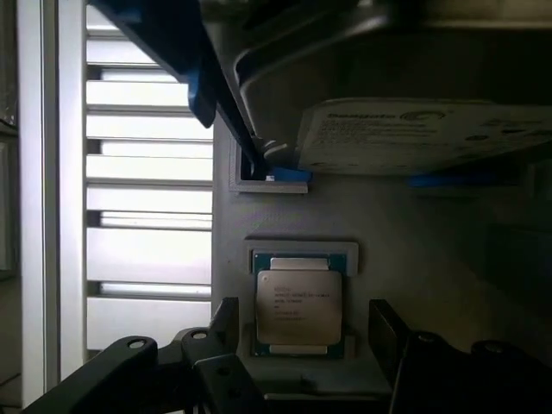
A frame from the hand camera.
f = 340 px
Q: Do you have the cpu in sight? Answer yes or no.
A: yes
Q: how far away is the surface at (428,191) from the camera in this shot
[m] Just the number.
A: 0.174
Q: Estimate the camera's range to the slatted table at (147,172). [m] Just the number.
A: 0.187
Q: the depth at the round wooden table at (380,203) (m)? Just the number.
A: can't see any round wooden table
